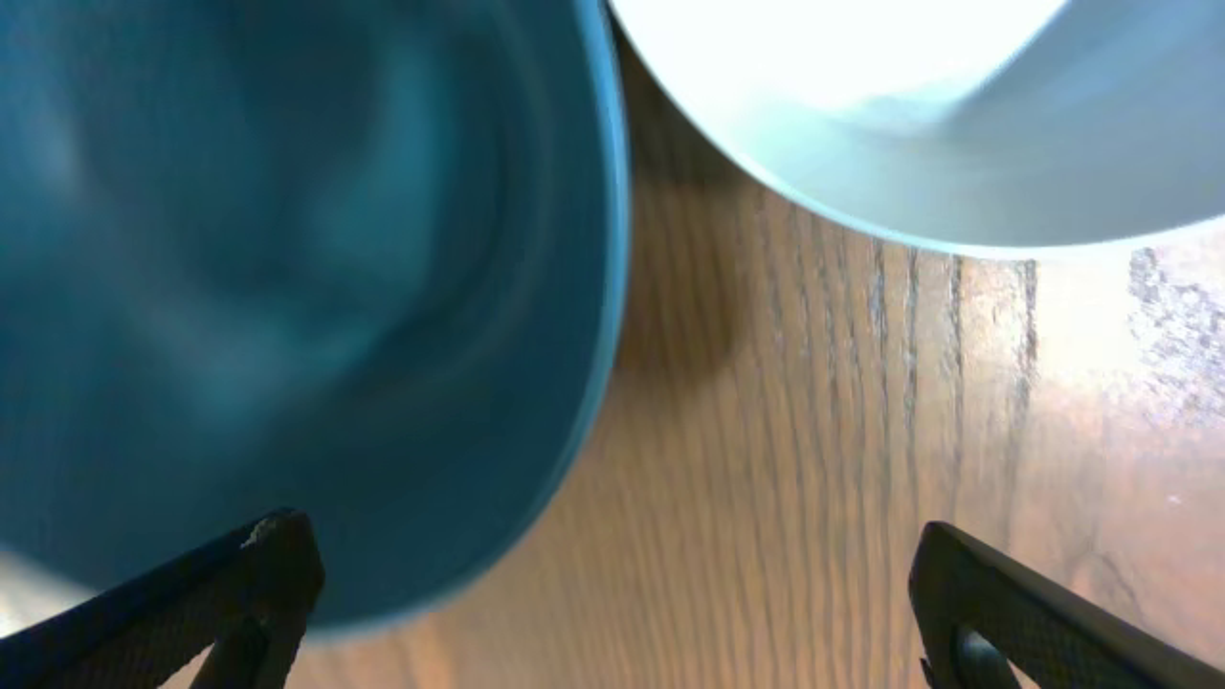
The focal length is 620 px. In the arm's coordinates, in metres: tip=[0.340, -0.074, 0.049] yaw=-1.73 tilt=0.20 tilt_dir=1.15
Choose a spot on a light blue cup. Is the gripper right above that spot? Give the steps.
Light blue cup: at (316, 188)
Where the gripper would land: (658, 389)
Gap right in the picture ≈ -0.085 m
Gap up in the picture ≈ 0.047 m
Picture right, in the arm's axes = (cos(yaw), sin(yaw)) = (cos(-1.73), sin(-1.73)) = (-0.159, -0.987)
Picture up, in the arm's axes = (-sin(yaw), cos(yaw)) = (0.987, -0.159)
Move = gap right × picture right + gap up × picture up = -0.085 × (-0.159, -0.987) + 0.047 × (0.987, -0.159) = (0.060, 0.076) m
Target = tip + move = (0.340, -0.074) + (0.060, 0.076) = (0.400, 0.002) m
Distance to move = √(0.060² + 0.076²) = 0.097 m
Lined up (within 0.02 m)? 0.097 ≥ 0.02, so no
